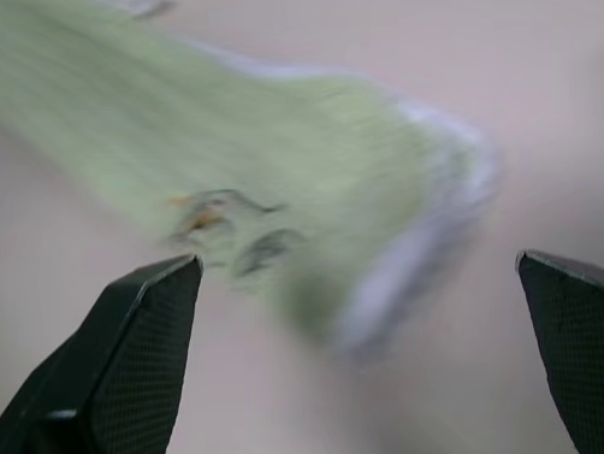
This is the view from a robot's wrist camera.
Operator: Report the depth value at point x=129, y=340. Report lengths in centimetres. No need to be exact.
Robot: 7 cm
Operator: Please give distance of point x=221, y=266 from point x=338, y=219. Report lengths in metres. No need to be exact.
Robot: 0.04 m
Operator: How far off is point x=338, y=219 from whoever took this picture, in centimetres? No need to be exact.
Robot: 16 cm
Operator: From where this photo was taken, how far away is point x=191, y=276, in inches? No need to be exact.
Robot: 4 in
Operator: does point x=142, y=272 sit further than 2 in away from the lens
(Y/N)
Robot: Y
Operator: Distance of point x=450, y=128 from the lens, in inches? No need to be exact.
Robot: 7 in
